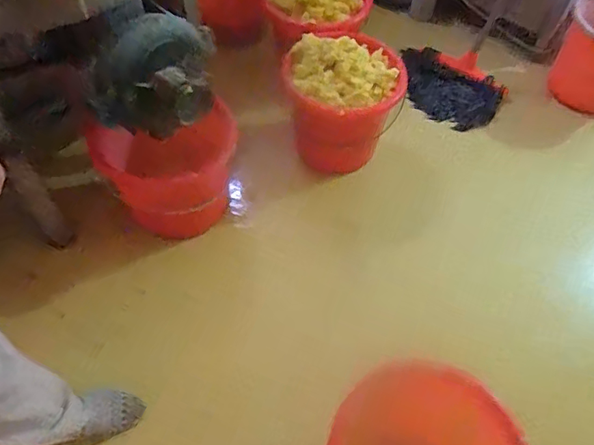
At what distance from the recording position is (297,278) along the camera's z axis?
151.1 cm

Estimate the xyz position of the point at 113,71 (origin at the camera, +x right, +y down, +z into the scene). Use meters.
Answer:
(-0.348, -0.287, 0.927)

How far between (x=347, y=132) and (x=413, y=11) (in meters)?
0.913

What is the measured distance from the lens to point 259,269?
1459 millimetres

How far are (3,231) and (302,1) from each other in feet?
3.378

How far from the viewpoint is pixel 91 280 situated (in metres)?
1.358

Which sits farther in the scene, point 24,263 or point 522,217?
point 522,217

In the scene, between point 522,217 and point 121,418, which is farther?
point 522,217

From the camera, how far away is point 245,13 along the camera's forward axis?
164.8 cm

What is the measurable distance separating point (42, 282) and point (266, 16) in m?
1.048

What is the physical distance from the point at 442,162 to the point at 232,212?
0.709 metres

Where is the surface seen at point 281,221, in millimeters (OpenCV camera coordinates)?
(-47, -3, 1528)

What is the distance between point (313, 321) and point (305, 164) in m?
0.475

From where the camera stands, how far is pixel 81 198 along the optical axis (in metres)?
1.290

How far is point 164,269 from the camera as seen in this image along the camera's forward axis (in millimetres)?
1440

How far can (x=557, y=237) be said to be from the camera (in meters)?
1.500

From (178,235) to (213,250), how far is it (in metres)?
0.141

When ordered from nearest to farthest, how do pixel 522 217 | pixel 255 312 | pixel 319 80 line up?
1. pixel 319 80
2. pixel 255 312
3. pixel 522 217

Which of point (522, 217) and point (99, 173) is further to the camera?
point (522, 217)

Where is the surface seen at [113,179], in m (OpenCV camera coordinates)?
(-0.471, -0.110, 1.265)

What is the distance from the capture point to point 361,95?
1284mm

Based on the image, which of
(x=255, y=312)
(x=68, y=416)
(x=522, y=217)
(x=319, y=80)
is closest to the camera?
(x=68, y=416)

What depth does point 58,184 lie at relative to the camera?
4.151 ft
